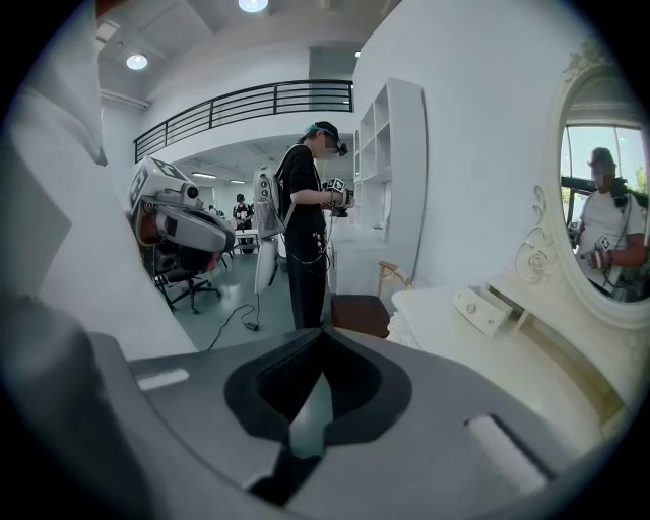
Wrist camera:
Depth-wise, pixel column 446, row 230 or pixel column 394, row 243: which comes first?
=> pixel column 446, row 230
pixel column 428, row 241 further than 580 millimeters from cam
=> yes
Which object lies further away from the lens, pixel column 209, row 329 or pixel column 451, row 237?
=> pixel column 209, row 329
Compute the norm of the vector from pixel column 394, row 243 to pixel column 244, row 275. Answer in millimetres.
=> 2321
depth from camera for pixel column 298, row 189
Answer in millimetres.
=> 816
Depth reading at pixel column 244, row 275 in millimetres?
=> 2384
